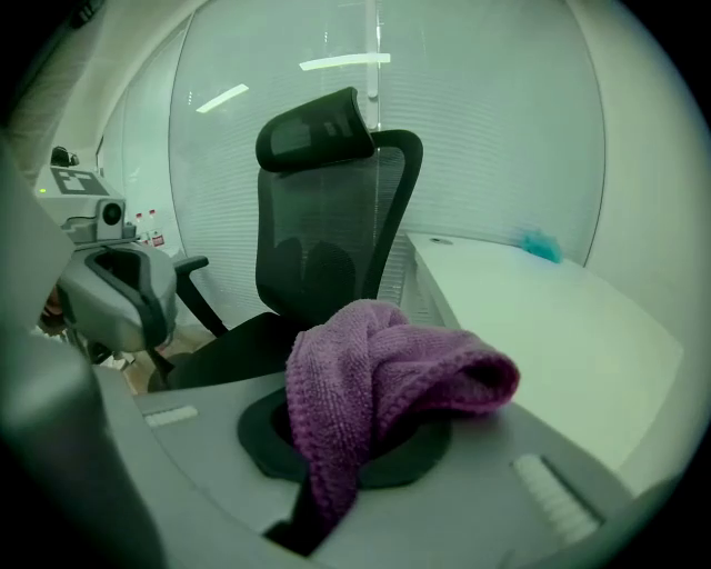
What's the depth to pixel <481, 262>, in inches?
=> 11.6
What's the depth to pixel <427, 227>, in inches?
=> 20.4
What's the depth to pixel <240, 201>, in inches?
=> 23.2
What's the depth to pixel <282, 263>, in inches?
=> 19.5
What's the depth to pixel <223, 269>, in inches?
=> 30.2
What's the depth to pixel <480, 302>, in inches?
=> 6.6
